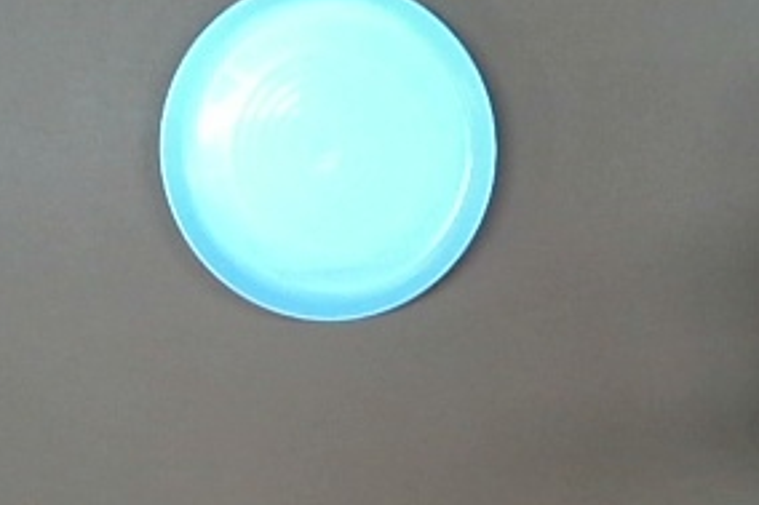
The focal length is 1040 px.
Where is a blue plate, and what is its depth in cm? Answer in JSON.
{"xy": [327, 137], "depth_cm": 58.0}
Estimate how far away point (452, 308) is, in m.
0.603
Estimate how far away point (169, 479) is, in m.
0.631
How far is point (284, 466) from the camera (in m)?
0.627
